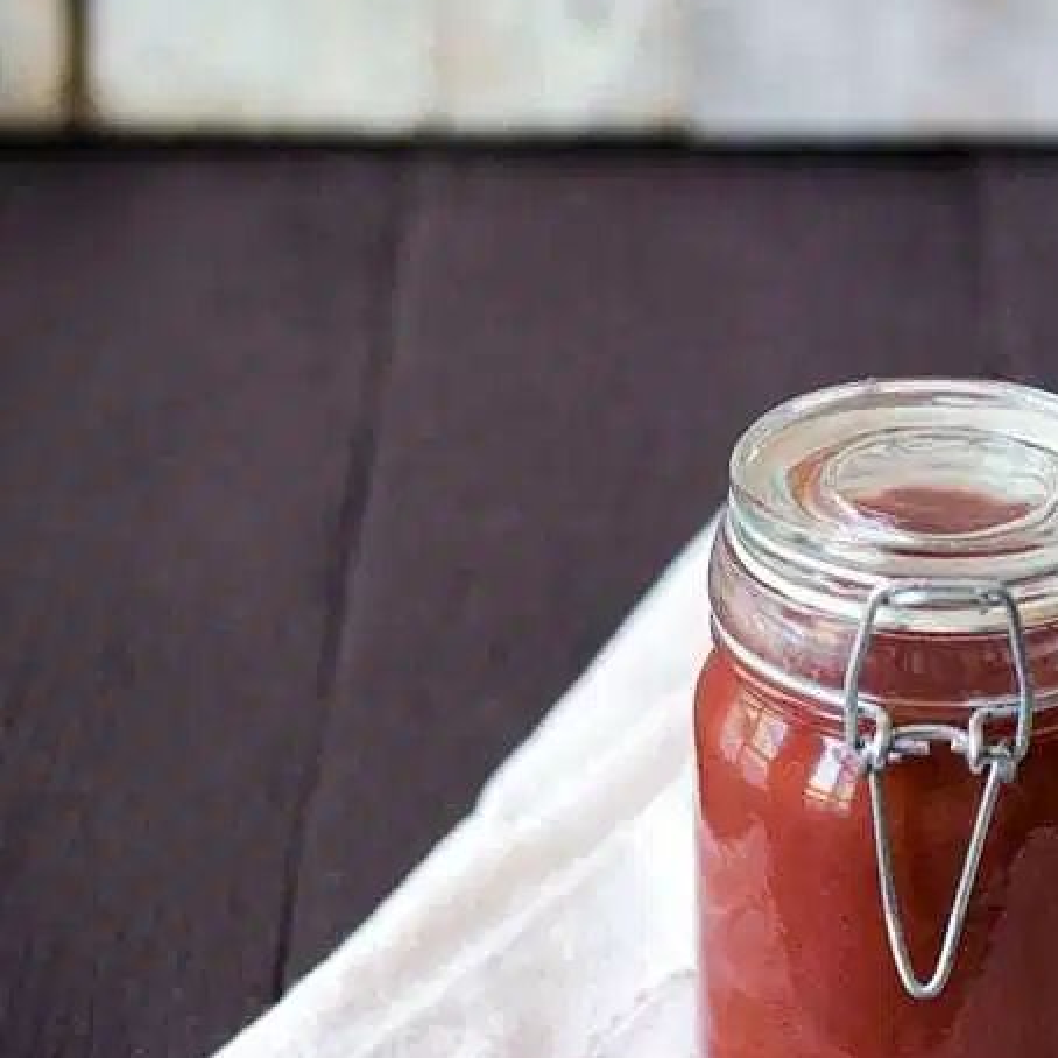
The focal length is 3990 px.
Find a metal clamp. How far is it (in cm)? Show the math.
Location: (924, 744)
Endpoints: (924, 996), (942, 586)
Span in pixels = sqrt((942 - 924)**2 + (996 - 586)**2) = 410 px
Real span ~ 6.7 cm
Distance = focal length * real span / span in pixels = 3990 * 6.7 / 410 = 65.2 cm
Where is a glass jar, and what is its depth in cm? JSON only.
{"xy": [933, 807], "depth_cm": 65.9}
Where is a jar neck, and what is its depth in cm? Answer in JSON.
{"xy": [933, 637], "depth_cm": 65.3}
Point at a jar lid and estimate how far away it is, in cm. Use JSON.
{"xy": [944, 497], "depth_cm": 68.3}
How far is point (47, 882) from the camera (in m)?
0.822
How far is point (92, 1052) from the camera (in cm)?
76.5
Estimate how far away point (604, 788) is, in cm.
81.5
